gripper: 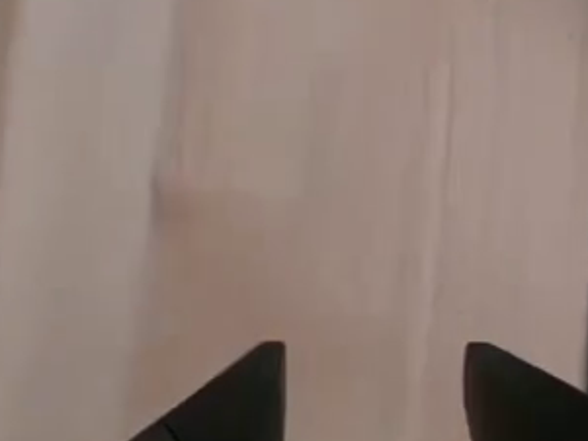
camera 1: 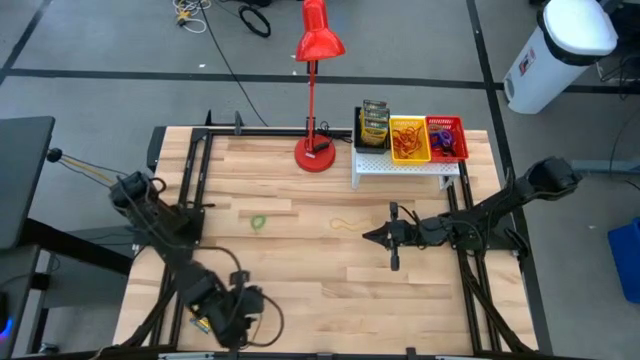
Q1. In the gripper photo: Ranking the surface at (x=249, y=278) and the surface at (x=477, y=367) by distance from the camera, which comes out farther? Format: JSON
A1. {"result": "surface at (x=249, y=278)"}

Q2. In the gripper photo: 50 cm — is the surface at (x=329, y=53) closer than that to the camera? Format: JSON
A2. {"result": true}

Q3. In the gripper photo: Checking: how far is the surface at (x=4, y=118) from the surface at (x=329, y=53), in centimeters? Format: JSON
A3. {"result_cm": 10.2}

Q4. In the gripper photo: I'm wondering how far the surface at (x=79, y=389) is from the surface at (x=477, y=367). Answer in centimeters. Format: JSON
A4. {"result_cm": 13.3}

